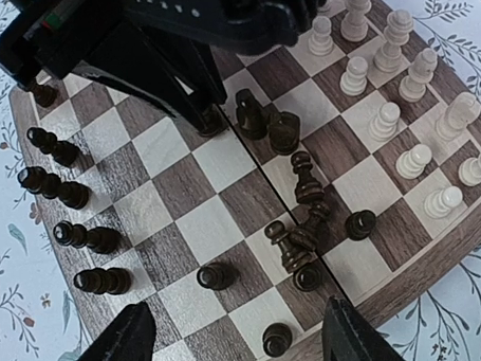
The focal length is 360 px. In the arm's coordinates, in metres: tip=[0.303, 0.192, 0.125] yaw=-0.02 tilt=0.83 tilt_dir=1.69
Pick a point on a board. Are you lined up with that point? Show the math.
Board: pixel (190, 200)
Spot straight below the gripper: (263, 297)
Offset right in the picture ≈ -0.039 m
Offset up in the picture ≈ 0.055 m
Picture right, in the arm's axes = (cos(yaw), sin(yaw)) = (cos(-0.02), sin(-0.02)) = (1.000, -0.020)
Picture up, in the arm's axes = (-sin(yaw), cos(yaw)) = (0.020, 1.000)
Move = offset right · picture right + offset up · picture up = -0.039 · (1.000, -0.020) + 0.055 · (0.020, 1.000) = (-0.038, 0.056) m
New position = tip + move = (0.303, 0.192) + (-0.038, 0.056) = (0.265, 0.248) m
Distance to move = √((-0.038)² + 0.056²) = 0.068 m
Lined up (within 0.02 m)? 0.068 ≥ 0.02, so no
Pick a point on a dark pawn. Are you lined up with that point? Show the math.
Dark pawn: pixel (277, 338)
Spot straight below the gripper: (263, 297)
Offset right in the picture ≈ 0.008 m
Offset up in the picture ≈ -0.019 m
Picture right, in the arm's axes = (cos(yaw), sin(yaw)) = (cos(-0.02), sin(-0.02)) = (1.000, -0.020)
Picture up, in the arm's axes = (-sin(yaw), cos(yaw)) = (0.020, 1.000)
Move = offset right · picture right + offset up · picture up = 0.008 · (1.000, -0.020) + (-0.019) · (0.020, 1.000) = (0.008, -0.019) m
New position = tip + move = (0.303, 0.192) + (0.008, -0.019) = (0.311, 0.173) m
Distance to move = √(0.008² + (-0.019)²) = 0.021 m
Lined up (within 0.02 m)? 0.021 ≥ 0.02, so no
